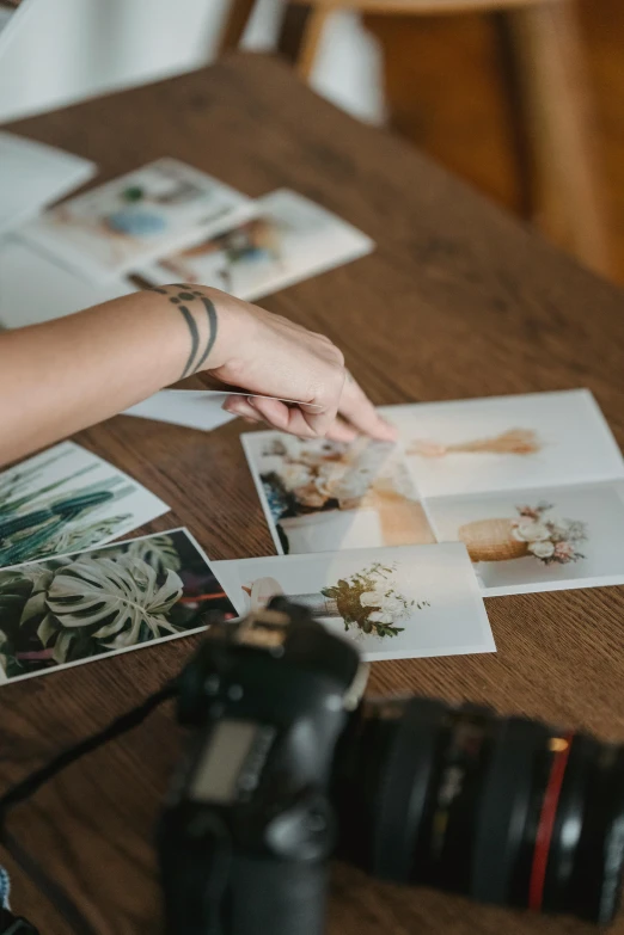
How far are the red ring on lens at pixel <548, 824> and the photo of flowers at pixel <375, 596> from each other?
I get 196 mm.
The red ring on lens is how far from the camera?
Close to 664 mm.
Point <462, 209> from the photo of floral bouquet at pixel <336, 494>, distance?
My estimate is 343 mm.
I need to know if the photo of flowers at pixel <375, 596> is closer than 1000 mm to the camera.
yes
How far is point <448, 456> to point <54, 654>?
roughly 272 mm
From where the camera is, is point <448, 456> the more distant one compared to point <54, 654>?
yes
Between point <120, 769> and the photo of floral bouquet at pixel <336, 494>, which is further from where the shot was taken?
Farther: the photo of floral bouquet at pixel <336, 494>
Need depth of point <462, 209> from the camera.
Estimated at 1155 mm.
